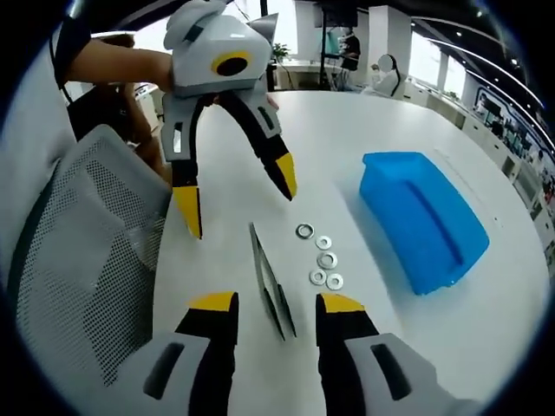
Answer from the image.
**Is the point at (179, 119) further back in the scene than the tweezers at pixel (269, 282)? Write 1 for yes and 0 for no.**
0

**The point at (224, 141) is less than 14 centimetres from camera, true? Write 1 for yes and 0 for no.**
0

**How far is the point at (367, 331) from me, looking through this camera, in cm?**
6.3

**Camera-to-point at (299, 341) range, in cm?**
11.9

**Say which is nearer to the lens: the point at (212, 172) or the point at (282, 334).**
point at (282, 334)

